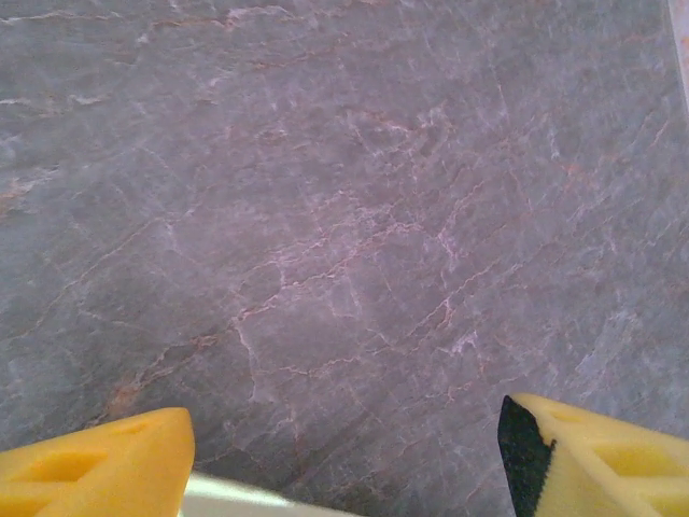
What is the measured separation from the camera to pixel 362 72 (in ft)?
0.88

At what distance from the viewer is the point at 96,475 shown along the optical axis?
6.4 centimetres

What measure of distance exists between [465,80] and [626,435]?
0.953ft

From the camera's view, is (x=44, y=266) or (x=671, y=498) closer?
(x=671, y=498)

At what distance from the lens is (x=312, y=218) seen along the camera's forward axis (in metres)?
0.24

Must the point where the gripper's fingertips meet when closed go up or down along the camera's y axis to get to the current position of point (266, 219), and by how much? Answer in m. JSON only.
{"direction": "up", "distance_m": 0.057}

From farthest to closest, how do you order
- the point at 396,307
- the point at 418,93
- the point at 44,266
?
1. the point at 418,93
2. the point at 396,307
3. the point at 44,266

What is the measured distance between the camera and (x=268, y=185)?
0.23 meters

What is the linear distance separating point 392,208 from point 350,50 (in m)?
0.10

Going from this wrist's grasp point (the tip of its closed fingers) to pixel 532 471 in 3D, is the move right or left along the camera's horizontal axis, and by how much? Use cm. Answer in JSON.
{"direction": "right", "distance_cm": 3.5}

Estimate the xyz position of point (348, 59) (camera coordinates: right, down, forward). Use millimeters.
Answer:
(6, -126, 265)

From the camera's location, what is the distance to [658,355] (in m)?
0.39

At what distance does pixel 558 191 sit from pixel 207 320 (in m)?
0.29

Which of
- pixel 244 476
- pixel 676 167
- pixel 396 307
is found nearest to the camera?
pixel 244 476

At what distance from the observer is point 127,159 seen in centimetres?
20.5

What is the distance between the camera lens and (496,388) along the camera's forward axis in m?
0.30

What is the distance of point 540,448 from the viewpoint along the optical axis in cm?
7.5

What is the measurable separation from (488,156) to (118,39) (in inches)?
9.63

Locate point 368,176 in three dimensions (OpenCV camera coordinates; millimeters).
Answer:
(18, -52, 265)

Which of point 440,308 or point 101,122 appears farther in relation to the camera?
point 440,308

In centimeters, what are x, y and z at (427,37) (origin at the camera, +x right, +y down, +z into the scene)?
(6.2, -15.6, 29.6)

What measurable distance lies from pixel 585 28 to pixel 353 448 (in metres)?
0.41

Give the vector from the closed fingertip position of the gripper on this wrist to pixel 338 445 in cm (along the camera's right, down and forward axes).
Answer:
(-0.2, 7.1, 14.7)

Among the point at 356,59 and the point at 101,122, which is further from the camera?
the point at 356,59

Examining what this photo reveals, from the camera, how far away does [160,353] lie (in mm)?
204

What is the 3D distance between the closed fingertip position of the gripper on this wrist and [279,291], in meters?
0.14

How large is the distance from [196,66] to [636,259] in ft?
1.30
